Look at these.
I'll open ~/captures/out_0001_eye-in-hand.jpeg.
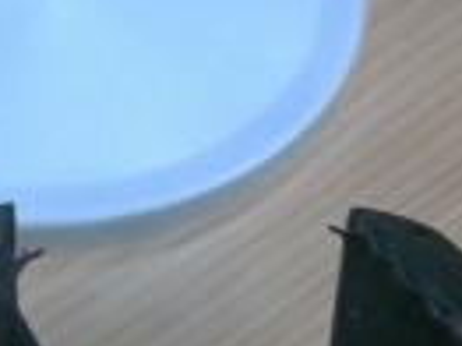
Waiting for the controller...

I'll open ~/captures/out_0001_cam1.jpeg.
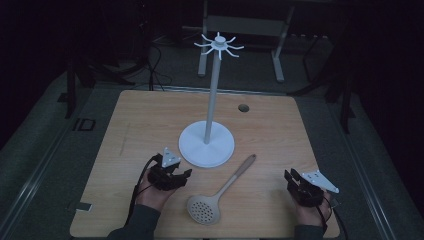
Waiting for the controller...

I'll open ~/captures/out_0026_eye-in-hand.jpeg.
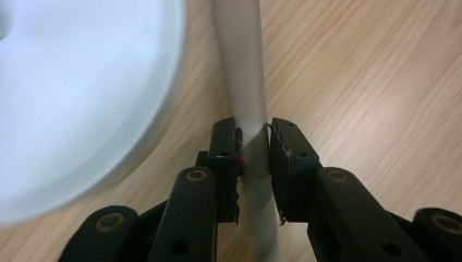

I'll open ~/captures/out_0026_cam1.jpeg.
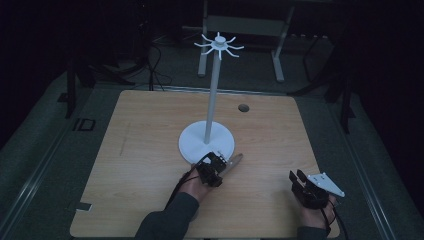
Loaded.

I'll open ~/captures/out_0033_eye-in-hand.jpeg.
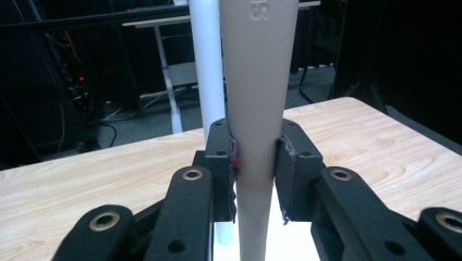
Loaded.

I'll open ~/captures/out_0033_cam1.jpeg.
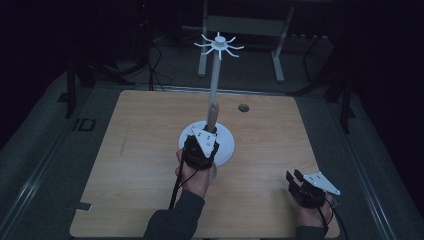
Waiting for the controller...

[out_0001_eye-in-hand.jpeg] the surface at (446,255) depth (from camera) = 0.093m
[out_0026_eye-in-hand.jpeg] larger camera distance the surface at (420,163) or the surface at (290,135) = the surface at (420,163)
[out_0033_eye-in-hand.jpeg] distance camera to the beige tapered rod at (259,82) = 0.074m
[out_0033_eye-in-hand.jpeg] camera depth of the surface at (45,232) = 0.323m
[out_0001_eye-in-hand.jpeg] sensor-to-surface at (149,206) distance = 0.199m
